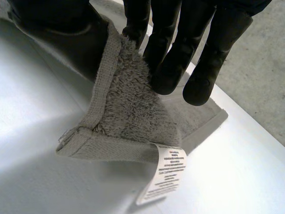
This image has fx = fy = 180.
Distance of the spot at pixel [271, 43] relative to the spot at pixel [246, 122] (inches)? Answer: 9.4
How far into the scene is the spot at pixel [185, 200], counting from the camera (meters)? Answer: 0.228
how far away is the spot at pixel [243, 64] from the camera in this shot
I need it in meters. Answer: 0.552
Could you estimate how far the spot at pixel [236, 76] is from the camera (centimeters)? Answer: 56.9
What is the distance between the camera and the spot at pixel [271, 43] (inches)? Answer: 19.8
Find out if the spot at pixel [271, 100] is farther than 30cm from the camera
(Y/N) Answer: Y
